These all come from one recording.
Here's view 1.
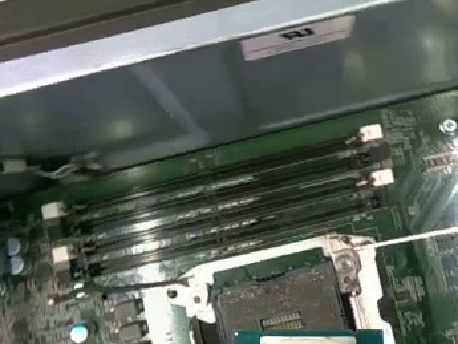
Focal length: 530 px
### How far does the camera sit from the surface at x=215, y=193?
25.1 cm

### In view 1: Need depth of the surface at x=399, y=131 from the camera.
24.7 cm

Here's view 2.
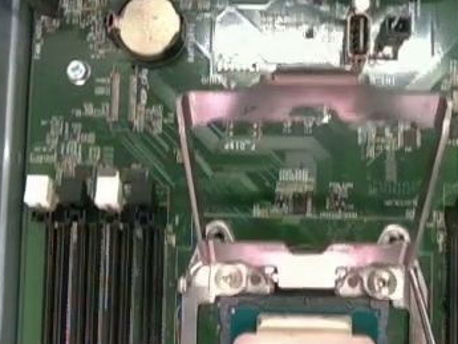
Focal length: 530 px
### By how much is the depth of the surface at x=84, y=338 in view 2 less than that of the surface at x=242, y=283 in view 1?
7.8 cm

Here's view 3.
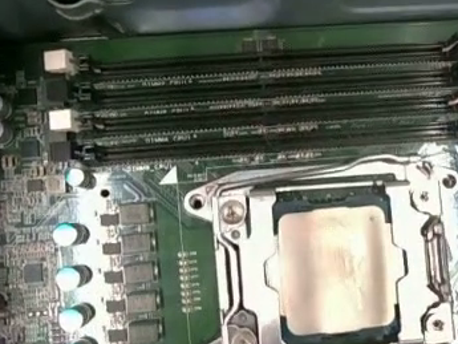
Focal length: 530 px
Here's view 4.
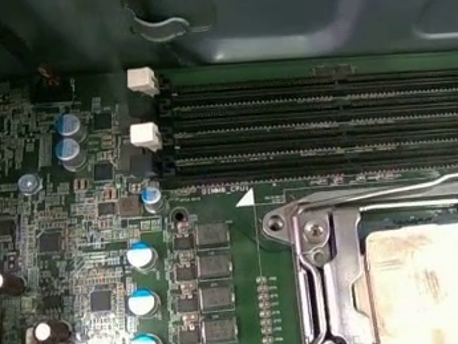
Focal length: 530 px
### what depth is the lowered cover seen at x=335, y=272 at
16.7 cm

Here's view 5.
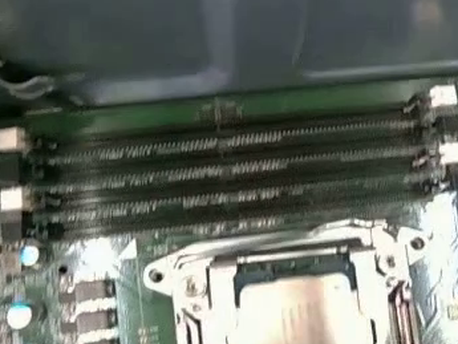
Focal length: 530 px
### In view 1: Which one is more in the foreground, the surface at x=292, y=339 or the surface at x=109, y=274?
The surface at x=292, y=339

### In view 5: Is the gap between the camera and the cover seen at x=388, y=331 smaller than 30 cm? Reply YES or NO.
YES

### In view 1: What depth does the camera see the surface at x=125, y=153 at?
24.0 cm

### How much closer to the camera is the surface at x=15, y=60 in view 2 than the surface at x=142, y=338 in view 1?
7.4 cm

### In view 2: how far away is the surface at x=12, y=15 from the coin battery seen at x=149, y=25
4.3 cm

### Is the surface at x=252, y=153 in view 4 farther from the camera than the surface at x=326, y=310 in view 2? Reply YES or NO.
YES

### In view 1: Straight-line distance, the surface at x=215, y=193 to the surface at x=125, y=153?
4.5 cm

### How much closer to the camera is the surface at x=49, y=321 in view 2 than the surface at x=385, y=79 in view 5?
2.8 cm

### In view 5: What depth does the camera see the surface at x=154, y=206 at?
19.0 cm

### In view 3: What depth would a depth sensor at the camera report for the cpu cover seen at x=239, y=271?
18.4 cm

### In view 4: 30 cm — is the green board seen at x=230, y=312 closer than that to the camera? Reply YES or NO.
YES

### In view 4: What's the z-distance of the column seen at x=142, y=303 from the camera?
16.3 cm

